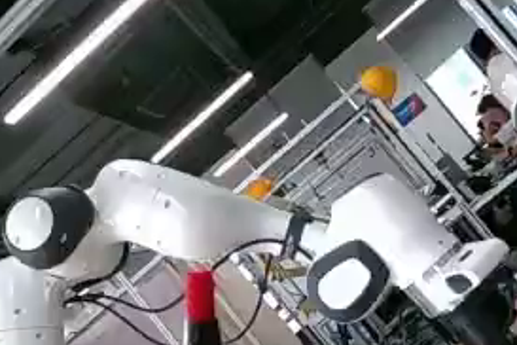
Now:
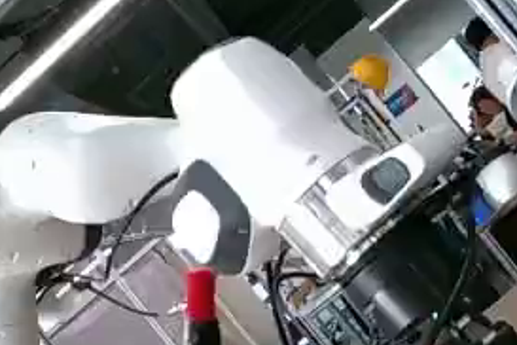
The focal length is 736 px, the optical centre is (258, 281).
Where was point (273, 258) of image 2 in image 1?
moved
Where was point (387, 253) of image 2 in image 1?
moved
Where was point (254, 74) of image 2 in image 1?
moved
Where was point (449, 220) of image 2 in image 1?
moved
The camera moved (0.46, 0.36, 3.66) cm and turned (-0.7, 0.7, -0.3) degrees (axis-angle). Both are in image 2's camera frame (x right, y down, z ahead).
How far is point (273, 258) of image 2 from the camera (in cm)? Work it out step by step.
In image 1: it moved, so can't triangulate
Depth ≈ 54.3 cm
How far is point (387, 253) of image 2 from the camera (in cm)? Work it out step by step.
In image 1: it moved, so can't triangulate
Depth ≈ 45.0 cm
